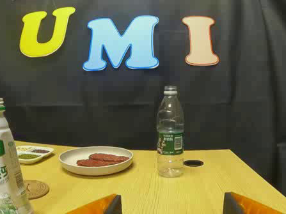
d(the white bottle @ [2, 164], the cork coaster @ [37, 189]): 14.8 centimetres
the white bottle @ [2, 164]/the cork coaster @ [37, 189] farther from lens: the cork coaster
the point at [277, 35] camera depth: 70.2 centimetres
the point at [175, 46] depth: 80.3 centimetres
